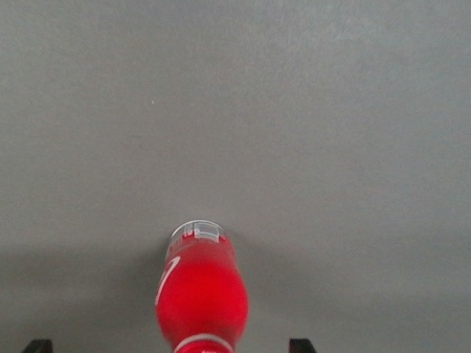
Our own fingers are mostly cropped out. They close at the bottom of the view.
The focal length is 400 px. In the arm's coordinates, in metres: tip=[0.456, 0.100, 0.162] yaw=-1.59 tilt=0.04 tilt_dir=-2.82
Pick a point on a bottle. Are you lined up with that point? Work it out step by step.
Bottle: at (202, 296)
Going straight down, the gripper lands at: (171, 303)
Error right in the image ≈ 0.015 m
Error up in the image ≈ 0.003 m
Image right, in the arm's axes = (cos(yaw), sin(yaw)) = (cos(-1.59), sin(-1.59)) = (-0.019, -1.000)
Image up, in the arm's axes = (-sin(yaw), cos(yaw)) = (1.000, -0.019)
Move = error right · image right + error up · image up = 0.015 · (-0.019, -1.000) + 0.003 · (1.000, -0.019) = (0.003, -0.015) m
Goal = tip + move = (0.456, 0.100) + (0.003, -0.015) = (0.459, 0.085) m
Length of the move = √(0.003² + (-0.015)²) = 0.015 m
Lined up (within 0.02 m)? 0.015 < 0.02, so yes
